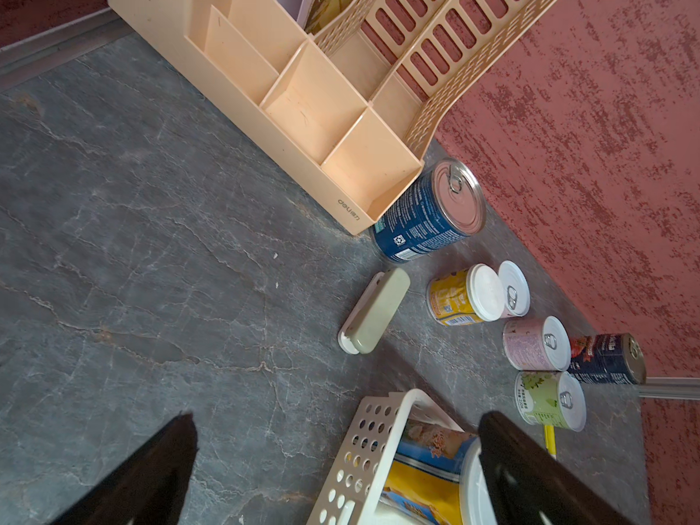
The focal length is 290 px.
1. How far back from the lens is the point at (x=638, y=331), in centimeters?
69.1 cm
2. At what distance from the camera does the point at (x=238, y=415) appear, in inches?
9.8 in
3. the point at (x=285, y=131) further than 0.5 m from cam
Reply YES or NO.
NO
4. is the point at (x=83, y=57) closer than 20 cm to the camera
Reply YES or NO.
NO
